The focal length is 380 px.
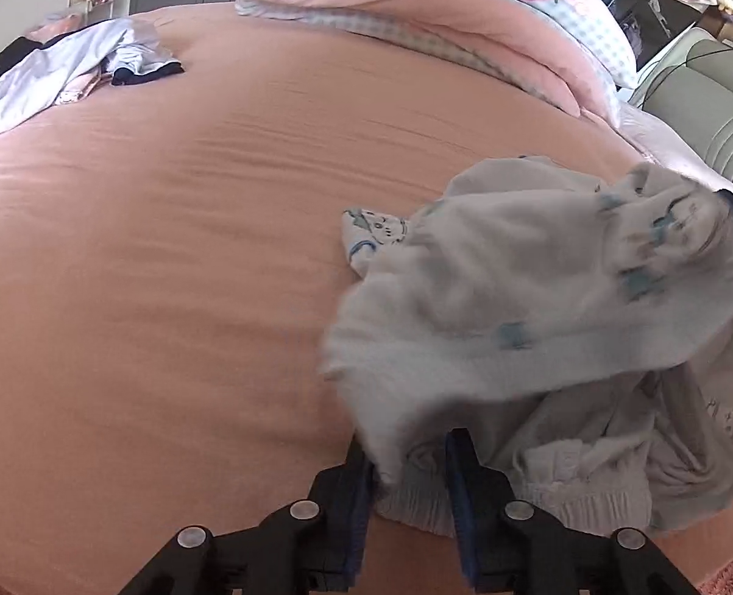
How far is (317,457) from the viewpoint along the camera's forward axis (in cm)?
11.6

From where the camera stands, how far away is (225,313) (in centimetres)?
14.8

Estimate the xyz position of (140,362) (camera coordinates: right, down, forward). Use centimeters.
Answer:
(-8.7, 2.2, 12.4)

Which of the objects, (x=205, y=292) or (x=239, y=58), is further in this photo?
(x=239, y=58)

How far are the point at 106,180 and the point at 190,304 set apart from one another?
137 mm

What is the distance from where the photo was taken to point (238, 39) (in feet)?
1.69

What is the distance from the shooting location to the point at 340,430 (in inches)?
4.92

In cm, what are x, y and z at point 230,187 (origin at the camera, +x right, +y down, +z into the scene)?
(-8.3, -6.8, 21.1)

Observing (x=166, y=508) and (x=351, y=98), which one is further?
(x=351, y=98)

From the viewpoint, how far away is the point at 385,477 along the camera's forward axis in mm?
98

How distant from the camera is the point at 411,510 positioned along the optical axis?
10.7 centimetres

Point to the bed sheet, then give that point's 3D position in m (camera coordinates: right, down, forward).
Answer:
(172, 266), at (-0.091, -0.016, 0.159)

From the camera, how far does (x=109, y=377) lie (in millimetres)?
116

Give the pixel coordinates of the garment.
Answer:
[537,315]

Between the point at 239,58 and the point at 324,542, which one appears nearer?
the point at 324,542

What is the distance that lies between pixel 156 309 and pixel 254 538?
0.362ft

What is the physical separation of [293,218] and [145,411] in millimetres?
127

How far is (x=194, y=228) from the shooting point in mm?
180

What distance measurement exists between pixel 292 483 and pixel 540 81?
0.83 m
